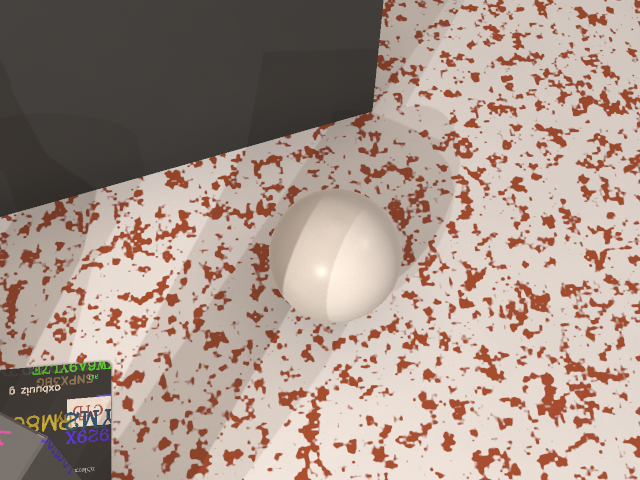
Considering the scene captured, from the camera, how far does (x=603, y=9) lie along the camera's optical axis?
0.534 metres

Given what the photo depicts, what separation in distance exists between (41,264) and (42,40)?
0.119 metres

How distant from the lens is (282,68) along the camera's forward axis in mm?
447

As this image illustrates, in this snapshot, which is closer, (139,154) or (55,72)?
(55,72)

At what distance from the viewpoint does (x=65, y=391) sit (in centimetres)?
43.3

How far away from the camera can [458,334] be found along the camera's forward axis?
44.8 centimetres

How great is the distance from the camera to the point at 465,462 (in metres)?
0.422

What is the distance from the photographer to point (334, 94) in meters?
0.478

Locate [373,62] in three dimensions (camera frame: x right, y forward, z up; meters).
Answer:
(0.024, 0.466, 0.081)

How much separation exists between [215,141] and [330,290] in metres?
0.110

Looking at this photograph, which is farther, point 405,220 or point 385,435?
point 405,220

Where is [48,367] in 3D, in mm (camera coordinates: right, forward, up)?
(-117, 438, -55)

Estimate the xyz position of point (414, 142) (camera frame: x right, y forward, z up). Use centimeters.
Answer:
(4.6, 49.4, 4.7)

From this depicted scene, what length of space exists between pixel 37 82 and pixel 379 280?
0.515ft

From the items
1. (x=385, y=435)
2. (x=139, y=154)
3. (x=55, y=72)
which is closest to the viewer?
(x=55, y=72)

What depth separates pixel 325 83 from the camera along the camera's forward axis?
46.8 cm

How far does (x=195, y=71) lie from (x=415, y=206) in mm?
122

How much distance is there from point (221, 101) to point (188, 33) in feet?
0.171

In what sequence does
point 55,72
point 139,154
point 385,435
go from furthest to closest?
point 139,154, point 385,435, point 55,72

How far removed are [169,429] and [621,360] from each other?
0.646 feet

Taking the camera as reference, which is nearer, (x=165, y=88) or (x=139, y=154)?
(x=165, y=88)

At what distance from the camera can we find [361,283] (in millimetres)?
409

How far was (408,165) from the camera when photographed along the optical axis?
1.601ft
